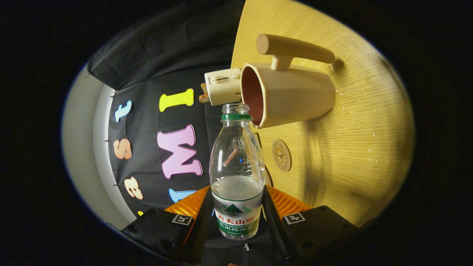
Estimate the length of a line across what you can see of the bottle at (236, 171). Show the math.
Physical span ≈ 5.5 cm
Opposite edges: (209, 171), (264, 171)
Span in the image = 264 - 209 = 55 px
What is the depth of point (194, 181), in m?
0.664
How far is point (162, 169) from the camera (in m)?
0.660
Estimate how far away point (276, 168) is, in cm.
37.9
